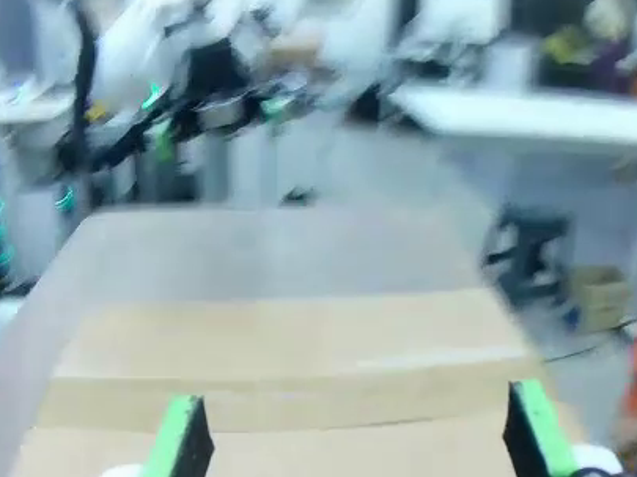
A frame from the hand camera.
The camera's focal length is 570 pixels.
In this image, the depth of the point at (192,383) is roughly 1.2 feet.
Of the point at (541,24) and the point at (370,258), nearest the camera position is the point at (370,258).
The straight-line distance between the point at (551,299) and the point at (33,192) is 7.2 feet.
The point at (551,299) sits 7.7 feet from the camera.
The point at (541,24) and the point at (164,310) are 17.6 feet apart.
